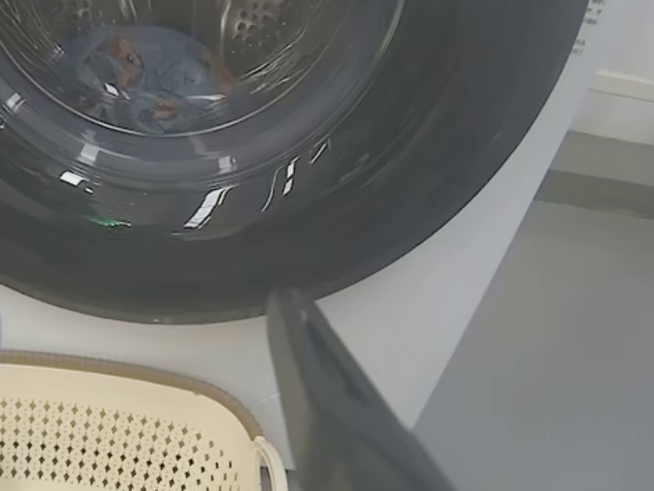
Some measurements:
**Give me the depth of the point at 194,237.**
The point at 194,237 sits about 46.4 centimetres away.

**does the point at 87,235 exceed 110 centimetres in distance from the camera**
No

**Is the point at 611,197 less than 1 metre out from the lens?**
No

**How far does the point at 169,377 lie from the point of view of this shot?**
Roughly 56.5 centimetres from the viewpoint.

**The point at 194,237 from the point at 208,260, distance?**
1.8 centimetres or so.

